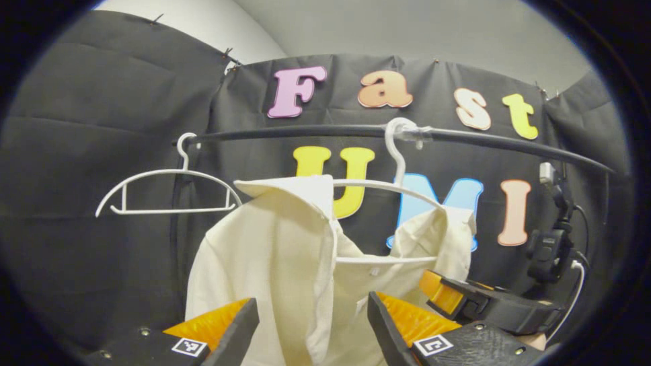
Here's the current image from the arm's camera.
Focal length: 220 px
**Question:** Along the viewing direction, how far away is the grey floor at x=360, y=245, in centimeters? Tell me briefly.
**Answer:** I can't see the grey floor here.

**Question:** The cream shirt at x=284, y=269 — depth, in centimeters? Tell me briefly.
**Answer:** Approximately 19.6 centimetres.

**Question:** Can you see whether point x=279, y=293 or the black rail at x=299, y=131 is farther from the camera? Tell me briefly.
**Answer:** My answer is the black rail at x=299, y=131.

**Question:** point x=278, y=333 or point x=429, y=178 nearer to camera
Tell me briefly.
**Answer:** Point x=278, y=333.

